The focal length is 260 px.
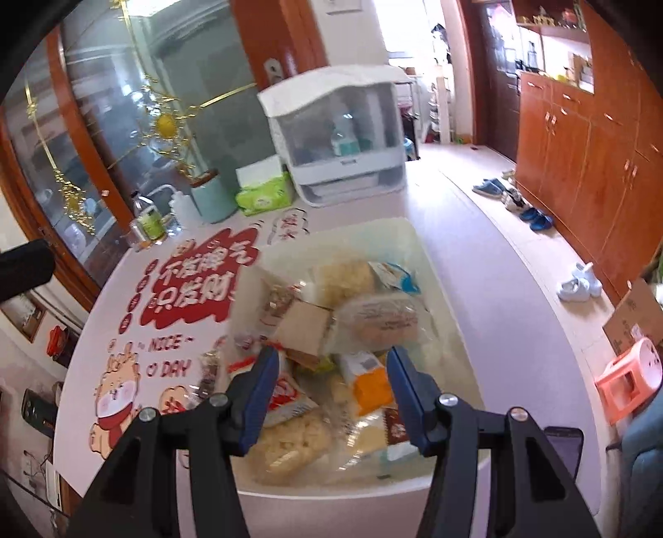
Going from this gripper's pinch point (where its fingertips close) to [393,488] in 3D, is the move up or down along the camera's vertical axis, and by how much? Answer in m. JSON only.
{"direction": "down", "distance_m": 0.132}

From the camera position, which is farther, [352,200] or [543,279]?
[543,279]

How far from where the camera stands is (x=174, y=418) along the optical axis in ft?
0.221

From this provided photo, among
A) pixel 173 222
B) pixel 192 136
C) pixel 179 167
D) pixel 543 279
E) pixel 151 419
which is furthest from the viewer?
pixel 543 279

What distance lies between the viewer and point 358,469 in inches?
8.01

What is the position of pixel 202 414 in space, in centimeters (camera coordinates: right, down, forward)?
(-4.2, 4.2, 6.6)

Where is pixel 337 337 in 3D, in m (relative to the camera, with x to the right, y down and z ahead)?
(0.006, 0.057, 0.265)

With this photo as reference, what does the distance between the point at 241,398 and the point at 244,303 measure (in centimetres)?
25.0

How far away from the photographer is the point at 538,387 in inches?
8.37

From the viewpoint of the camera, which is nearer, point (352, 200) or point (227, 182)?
point (352, 200)

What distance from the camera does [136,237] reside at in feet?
2.191

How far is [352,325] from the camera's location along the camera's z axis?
264 mm

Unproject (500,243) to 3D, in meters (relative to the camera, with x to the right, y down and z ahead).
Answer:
(0.298, -0.073, 0.373)

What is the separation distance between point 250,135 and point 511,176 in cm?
225.3

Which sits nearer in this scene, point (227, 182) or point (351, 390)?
point (351, 390)

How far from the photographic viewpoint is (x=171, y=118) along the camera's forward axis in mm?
495

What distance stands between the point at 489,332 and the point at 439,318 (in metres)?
0.097

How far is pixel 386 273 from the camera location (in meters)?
0.339

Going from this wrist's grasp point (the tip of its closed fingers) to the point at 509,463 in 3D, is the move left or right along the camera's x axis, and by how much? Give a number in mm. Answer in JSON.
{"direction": "right", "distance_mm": 51}

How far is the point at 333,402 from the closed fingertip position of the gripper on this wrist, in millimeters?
146

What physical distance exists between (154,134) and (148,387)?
687mm

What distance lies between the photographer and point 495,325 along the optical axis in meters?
0.285

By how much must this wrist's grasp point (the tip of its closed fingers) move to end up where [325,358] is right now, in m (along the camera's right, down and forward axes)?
(-0.009, 0.043, 0.135)

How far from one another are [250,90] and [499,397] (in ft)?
2.652

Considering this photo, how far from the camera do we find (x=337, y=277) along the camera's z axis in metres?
0.356

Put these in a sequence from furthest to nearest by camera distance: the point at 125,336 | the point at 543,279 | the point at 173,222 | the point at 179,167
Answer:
the point at 543,279, the point at 173,222, the point at 179,167, the point at 125,336

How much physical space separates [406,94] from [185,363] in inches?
117.54
